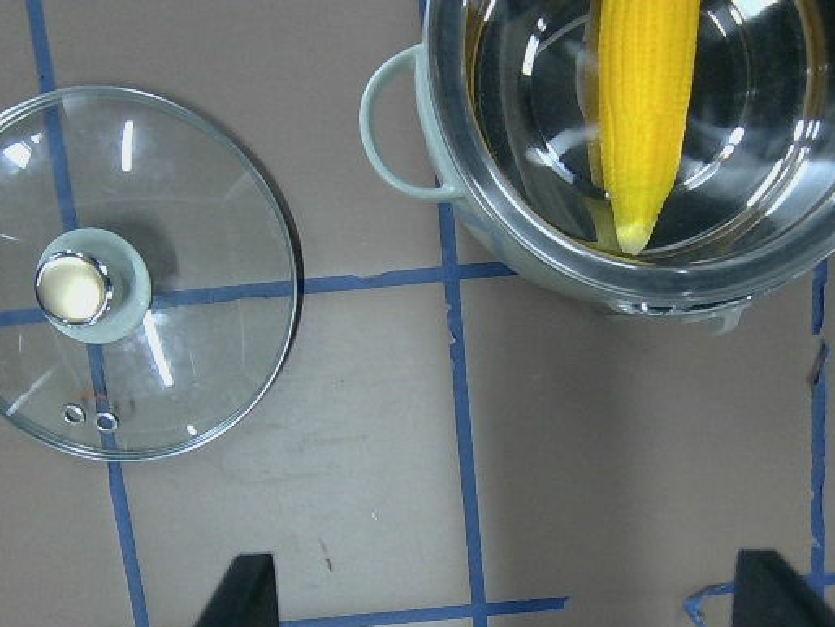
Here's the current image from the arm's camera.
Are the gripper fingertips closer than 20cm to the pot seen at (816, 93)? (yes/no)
no
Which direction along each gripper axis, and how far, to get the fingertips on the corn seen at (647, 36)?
8.0cm to the right, 16.3cm up, 25.3cm forward
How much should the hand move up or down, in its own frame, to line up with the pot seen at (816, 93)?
13.8cm up
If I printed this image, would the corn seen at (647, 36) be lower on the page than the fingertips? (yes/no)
no
